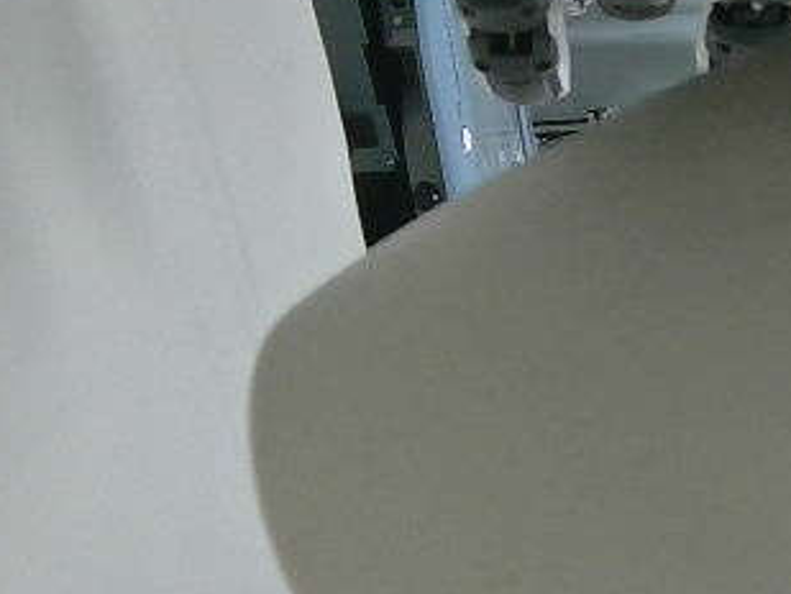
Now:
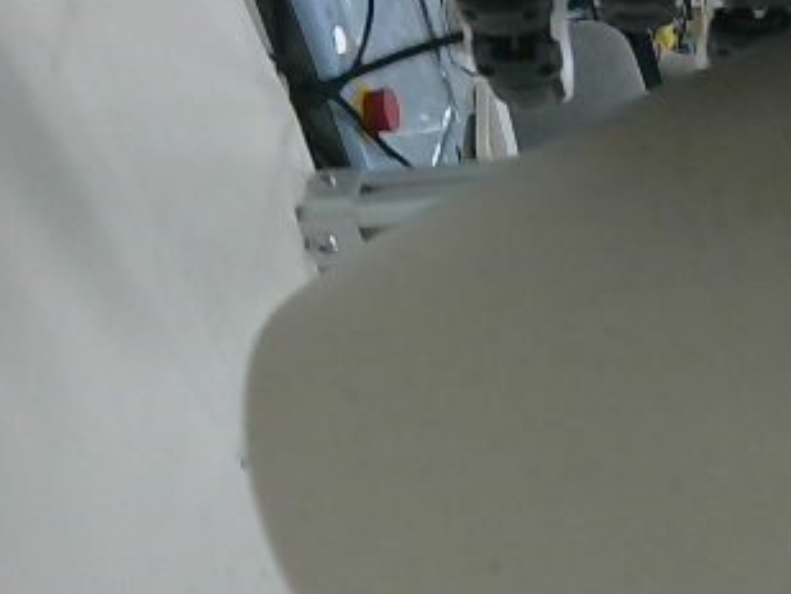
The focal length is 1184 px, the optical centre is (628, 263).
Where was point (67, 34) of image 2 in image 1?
out of view
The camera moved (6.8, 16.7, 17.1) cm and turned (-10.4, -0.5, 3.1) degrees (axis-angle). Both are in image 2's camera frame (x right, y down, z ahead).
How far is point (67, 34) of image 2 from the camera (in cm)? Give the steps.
Same point in image 1: out of view, so can't triangulate
Depth by eye ≈ 35.8 cm
